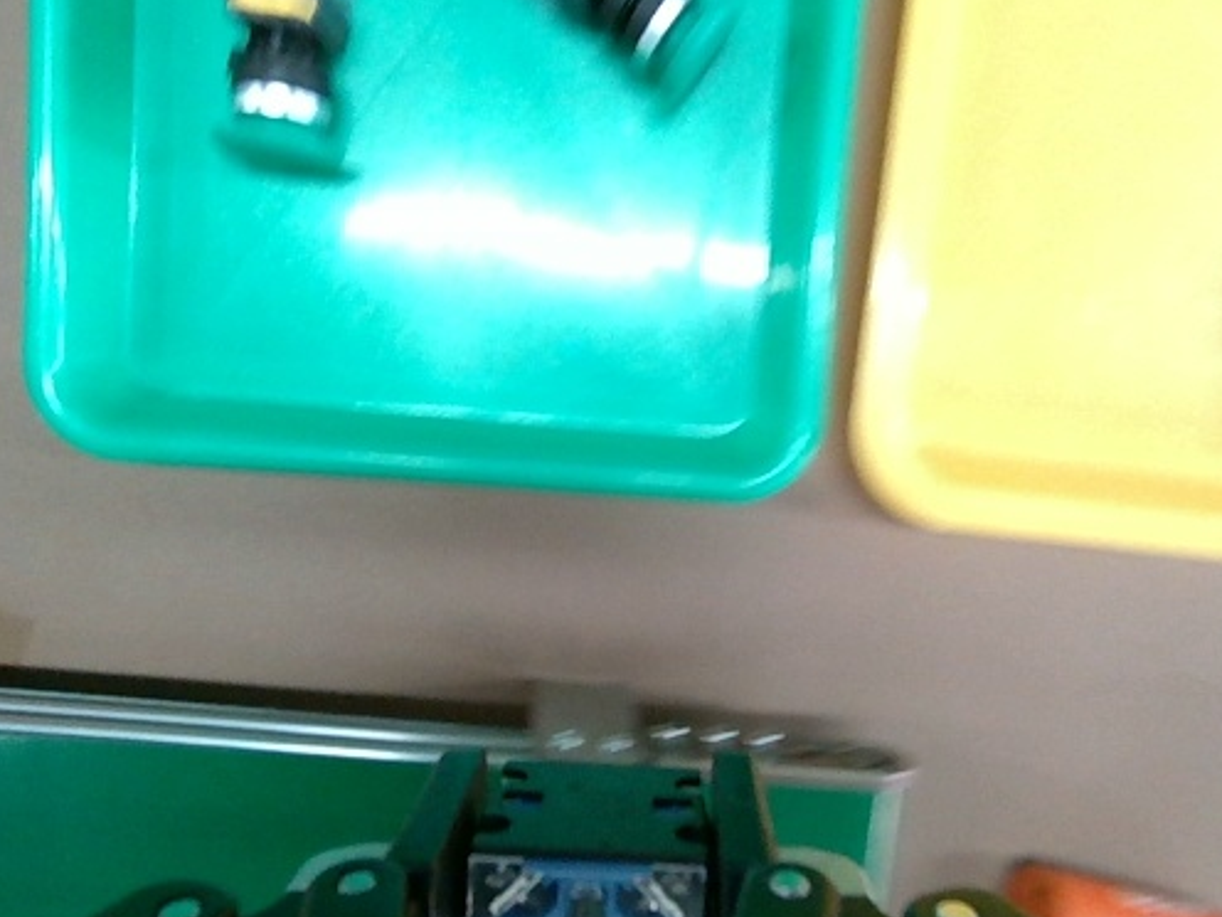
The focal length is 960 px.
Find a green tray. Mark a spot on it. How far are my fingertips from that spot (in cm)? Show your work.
Where the fingertips would meet: at (603, 810), depth ≈ 16.4 cm
Green tray: at (558, 279), depth ≈ 32.7 cm
Forward = object depth − fingertip depth = 32.7 − 16.4 = 16.3 cm
Right of the fingertips ≈ -2.6 cm
Down from the fingertips ≈ -12.2 cm
Straight-line distance = √(forward² + right² + down²) = √(16.3² + (-2.6)² + (-12.2)²) = 20.5 cm
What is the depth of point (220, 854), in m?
0.267
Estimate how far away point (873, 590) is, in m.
0.350
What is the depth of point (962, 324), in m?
0.341
